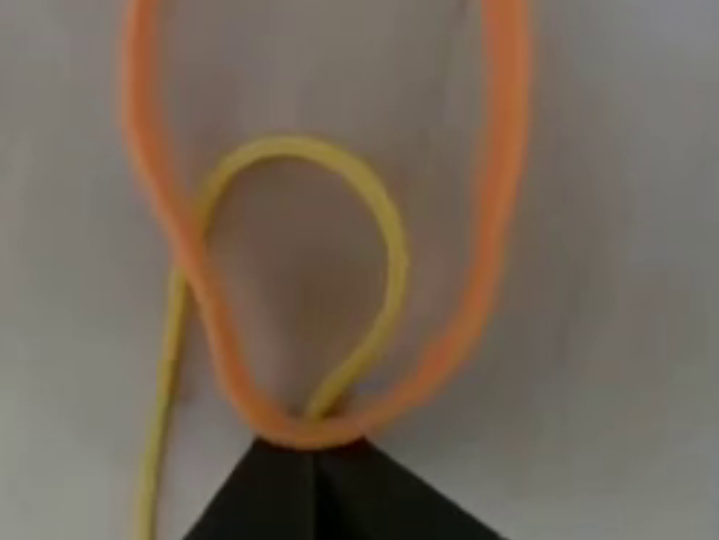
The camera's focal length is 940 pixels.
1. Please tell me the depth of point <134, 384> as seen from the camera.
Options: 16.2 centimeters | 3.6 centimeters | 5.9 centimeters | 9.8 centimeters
9.8 centimeters
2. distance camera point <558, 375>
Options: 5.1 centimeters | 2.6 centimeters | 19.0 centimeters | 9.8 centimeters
9.8 centimeters
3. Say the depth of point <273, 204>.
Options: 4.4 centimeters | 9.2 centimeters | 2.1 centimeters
9.2 centimeters
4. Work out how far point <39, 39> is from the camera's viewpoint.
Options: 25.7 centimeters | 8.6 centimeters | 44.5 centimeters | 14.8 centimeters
8.6 centimeters
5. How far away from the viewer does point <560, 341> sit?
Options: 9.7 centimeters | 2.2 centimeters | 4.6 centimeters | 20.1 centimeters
9.7 centimeters
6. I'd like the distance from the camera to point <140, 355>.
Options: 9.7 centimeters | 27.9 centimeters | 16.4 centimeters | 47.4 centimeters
9.7 centimeters
